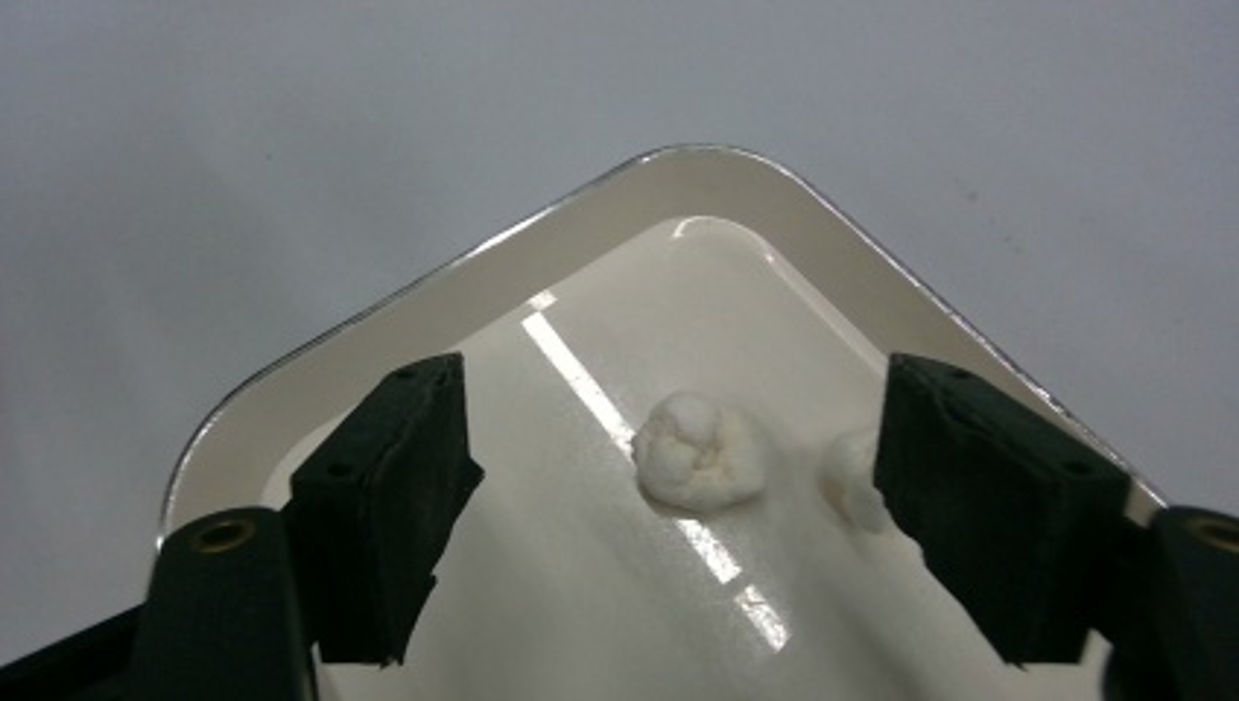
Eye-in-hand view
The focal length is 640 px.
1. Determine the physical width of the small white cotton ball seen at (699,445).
For the small white cotton ball seen at (699,445), the width is 2.6 cm.
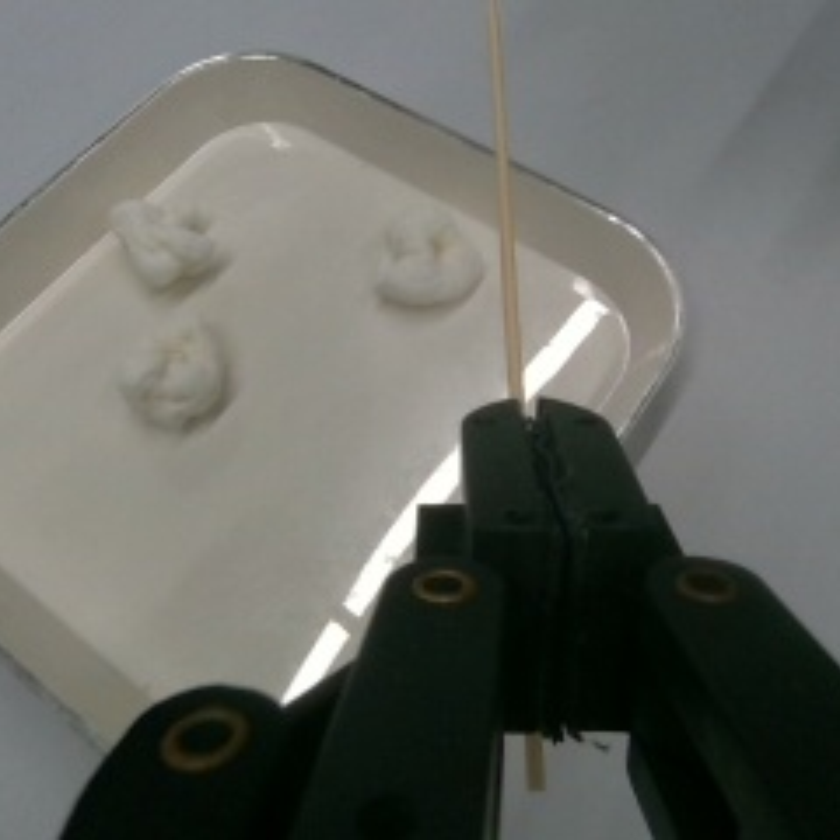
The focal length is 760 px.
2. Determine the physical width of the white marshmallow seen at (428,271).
For the white marshmallow seen at (428,271), the width is 2.4 cm.
